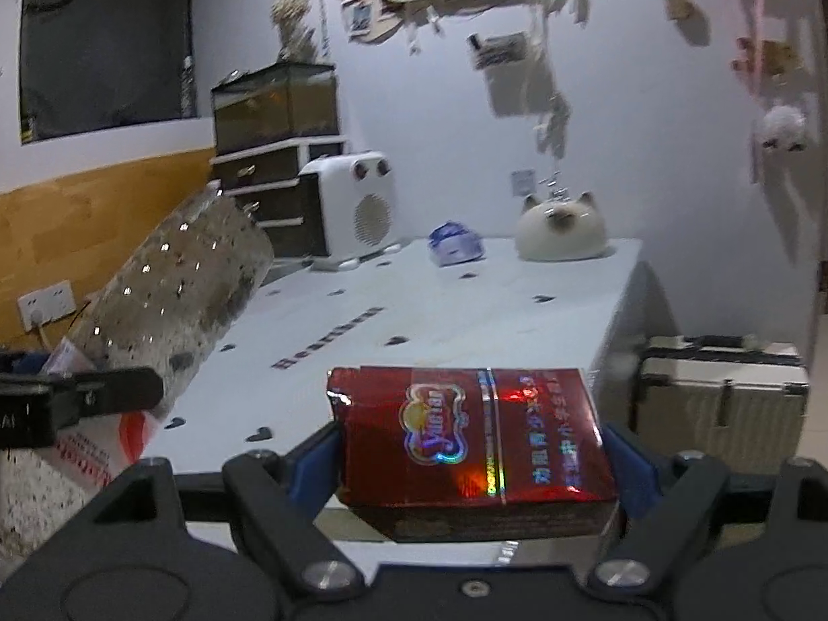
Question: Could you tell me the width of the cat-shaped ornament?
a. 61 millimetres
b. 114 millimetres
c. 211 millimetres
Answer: b.

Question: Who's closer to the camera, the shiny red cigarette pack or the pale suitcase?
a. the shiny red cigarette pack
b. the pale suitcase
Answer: a.

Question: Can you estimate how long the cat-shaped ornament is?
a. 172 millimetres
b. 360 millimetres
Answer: a.

